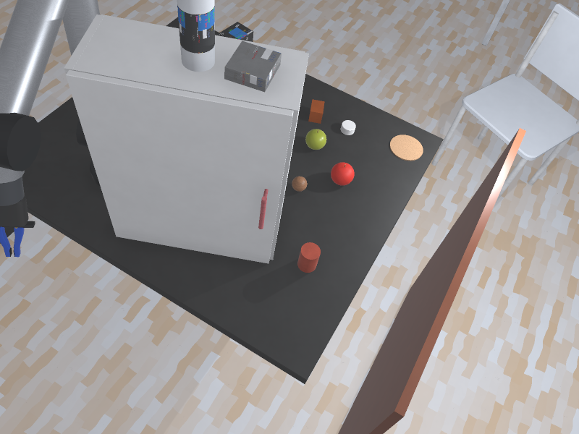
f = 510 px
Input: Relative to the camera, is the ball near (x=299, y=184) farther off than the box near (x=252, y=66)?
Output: yes
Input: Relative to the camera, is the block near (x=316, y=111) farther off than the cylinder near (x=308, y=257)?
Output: yes
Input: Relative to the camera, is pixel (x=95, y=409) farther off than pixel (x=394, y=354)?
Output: yes
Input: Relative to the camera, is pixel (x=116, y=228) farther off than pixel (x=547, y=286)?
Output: no
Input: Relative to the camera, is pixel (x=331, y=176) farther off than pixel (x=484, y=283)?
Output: no
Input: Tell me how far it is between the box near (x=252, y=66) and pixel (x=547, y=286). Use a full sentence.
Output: From the box near (x=252, y=66) to pixel (x=547, y=286) it is 2.09 meters.
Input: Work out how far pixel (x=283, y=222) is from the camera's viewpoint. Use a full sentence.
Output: From the lens, pixel (x=283, y=222) is about 1.38 meters away.
